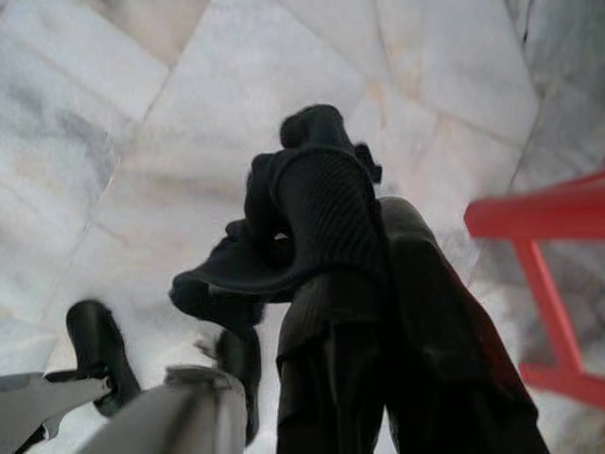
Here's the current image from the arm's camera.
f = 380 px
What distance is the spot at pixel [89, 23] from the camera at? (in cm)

Roughly 63.9 centimeters.

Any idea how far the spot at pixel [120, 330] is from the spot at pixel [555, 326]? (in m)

Roughly 0.664 meters.

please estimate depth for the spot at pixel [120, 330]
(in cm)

Roughly 62.2 centimeters.

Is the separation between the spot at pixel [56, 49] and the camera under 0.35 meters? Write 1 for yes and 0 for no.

0

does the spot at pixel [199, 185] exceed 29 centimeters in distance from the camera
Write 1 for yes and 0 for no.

1

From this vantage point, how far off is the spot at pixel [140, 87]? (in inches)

Roughly 25.1 inches.

